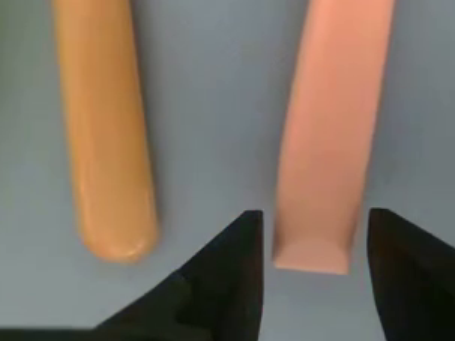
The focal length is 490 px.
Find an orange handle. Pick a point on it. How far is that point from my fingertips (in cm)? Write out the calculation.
Where the fingertips would meet: pixel (313, 228), depth ≈ 10.9 cm
Orange handle: pixel (108, 196), depth ≈ 11.8 cm
Forward = object depth - fingertip depth = 11.8 - 10.9 = 0.9 cm
Right of the fingertips ≈ -4.9 cm
Down from the fingertips ≈ -0.6 cm
Total distance = √(forward² + right² + down²) = √(0.9² + (-4.9)² + (-0.6)²) = 5.0 cm
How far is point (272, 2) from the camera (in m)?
0.108
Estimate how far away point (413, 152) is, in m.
0.120
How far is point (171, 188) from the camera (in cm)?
12.6
